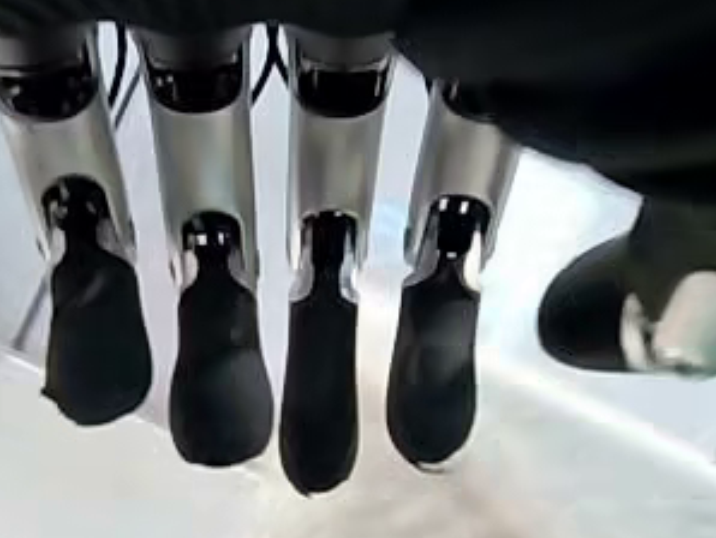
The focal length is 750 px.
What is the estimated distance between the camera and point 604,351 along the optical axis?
0.104m

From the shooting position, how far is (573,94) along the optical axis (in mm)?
68

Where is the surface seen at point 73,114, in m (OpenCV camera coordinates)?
(-0.042, -0.023, 0.111)

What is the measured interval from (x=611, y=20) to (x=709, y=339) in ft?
0.145

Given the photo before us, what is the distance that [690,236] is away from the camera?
7.9cm

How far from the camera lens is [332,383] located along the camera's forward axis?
12.9 centimetres

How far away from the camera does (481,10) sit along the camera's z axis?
0.210 ft

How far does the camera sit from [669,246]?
0.270 ft

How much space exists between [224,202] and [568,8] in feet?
0.251

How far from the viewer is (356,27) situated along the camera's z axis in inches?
2.90

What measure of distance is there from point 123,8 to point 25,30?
0.051 feet

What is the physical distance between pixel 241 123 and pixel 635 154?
72mm

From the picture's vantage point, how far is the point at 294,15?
2.96 inches

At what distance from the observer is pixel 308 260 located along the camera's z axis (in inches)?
5.28

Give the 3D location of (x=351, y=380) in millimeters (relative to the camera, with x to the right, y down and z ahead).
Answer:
(-1, 20, 132)

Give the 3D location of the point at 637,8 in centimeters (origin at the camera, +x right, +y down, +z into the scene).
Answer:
(2.0, -1.9, 6.0)
